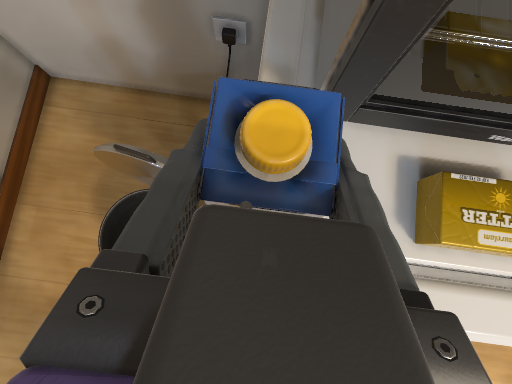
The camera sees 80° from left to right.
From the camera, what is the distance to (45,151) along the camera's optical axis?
114.8 cm

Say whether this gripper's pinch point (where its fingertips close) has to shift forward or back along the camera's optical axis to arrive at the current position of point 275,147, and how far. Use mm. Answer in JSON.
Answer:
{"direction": "back", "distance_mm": 57}

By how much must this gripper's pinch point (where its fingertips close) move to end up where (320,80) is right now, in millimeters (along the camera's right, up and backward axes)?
(48, 68, -97)

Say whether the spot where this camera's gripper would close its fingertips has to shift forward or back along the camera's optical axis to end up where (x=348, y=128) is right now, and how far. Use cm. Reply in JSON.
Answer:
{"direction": "forward", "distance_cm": 13.5}

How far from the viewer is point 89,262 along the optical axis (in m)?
1.085

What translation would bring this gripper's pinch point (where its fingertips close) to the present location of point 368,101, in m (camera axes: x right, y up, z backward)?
(0.084, 0.046, -0.081)

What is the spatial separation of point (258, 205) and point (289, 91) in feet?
0.165

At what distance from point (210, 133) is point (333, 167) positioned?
0.170 feet

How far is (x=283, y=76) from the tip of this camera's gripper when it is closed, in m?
0.169

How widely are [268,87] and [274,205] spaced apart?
5.0 centimetres

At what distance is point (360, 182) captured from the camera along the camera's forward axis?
12.4cm

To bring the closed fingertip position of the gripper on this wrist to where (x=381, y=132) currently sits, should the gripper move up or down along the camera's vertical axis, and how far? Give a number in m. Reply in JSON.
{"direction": "up", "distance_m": 0.031}

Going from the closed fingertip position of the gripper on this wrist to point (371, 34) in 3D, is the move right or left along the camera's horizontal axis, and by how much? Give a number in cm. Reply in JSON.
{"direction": "right", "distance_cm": 5.6}

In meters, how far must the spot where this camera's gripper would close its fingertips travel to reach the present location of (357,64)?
0.083

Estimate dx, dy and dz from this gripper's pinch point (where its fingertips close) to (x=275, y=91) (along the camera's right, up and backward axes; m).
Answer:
(0.001, 0.015, 0.038)

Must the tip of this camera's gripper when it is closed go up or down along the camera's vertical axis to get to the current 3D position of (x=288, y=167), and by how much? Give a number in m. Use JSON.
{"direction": "down", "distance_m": 0.019}

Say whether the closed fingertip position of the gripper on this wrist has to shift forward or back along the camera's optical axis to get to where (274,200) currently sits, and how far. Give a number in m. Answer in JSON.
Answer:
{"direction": "back", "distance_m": 0.046}

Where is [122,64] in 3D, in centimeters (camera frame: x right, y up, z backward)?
(-45.4, 43.4, -104.0)

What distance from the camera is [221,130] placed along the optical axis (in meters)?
0.125

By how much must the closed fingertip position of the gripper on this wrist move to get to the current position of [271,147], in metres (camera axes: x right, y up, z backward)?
(-0.002, -0.012, 0.057)
